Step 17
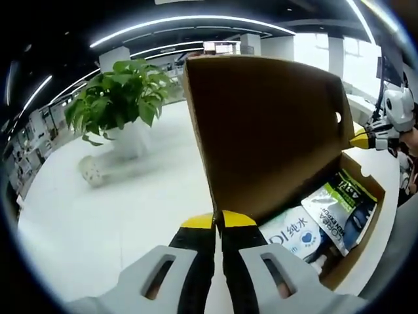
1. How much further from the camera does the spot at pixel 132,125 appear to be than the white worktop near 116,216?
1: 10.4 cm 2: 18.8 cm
1
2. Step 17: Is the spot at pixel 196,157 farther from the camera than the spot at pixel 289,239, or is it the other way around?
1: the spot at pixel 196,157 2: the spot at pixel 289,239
1
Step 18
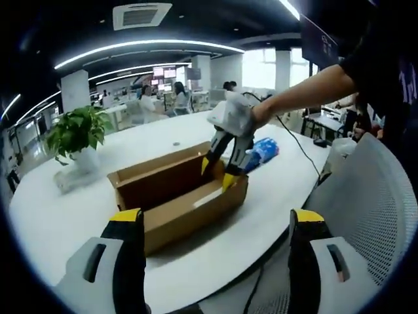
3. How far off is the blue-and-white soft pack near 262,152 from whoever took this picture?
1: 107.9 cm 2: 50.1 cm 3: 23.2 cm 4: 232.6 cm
2
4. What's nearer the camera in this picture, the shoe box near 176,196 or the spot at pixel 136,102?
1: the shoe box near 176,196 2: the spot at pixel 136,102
1
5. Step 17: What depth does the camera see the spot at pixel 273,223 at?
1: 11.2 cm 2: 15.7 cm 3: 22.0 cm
2
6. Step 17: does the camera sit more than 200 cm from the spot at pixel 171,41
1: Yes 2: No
1
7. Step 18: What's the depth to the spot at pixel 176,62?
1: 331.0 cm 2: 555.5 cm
2
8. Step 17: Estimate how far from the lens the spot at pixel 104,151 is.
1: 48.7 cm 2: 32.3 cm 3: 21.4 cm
1
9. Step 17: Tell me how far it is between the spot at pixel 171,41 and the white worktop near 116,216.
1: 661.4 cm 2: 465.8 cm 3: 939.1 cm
1
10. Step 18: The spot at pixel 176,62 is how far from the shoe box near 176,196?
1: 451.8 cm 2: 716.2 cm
2
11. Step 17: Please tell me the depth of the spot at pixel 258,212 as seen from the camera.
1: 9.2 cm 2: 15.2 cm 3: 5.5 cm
2
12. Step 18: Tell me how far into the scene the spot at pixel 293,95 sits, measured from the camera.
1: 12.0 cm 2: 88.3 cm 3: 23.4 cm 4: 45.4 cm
3
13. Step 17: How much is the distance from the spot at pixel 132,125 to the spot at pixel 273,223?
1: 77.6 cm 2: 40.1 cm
2
